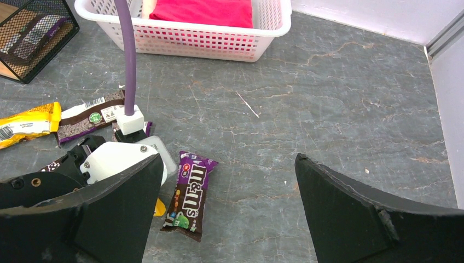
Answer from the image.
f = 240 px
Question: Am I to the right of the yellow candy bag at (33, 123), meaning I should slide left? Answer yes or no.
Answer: yes

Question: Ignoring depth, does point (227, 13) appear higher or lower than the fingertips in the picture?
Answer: higher

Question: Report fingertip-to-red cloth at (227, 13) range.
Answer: 40.6 centimetres

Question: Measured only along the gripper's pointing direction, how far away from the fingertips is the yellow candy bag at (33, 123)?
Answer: 14.3 centimetres

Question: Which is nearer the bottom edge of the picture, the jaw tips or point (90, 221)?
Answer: point (90, 221)

